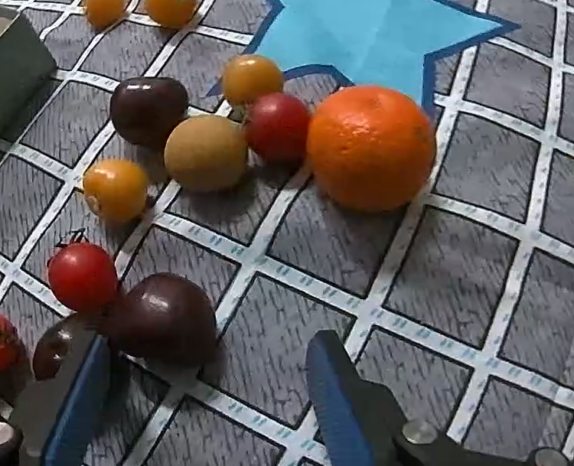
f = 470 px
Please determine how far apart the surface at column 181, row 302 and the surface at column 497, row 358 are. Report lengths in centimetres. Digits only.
9.4
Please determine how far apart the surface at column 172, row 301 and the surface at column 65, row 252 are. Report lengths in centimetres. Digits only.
4.0
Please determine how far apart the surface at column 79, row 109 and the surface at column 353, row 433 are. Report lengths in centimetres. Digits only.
16.4
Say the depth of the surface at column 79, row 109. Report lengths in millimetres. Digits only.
178
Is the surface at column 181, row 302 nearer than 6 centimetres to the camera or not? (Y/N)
N
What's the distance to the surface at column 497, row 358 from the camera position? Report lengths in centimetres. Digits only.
12.7
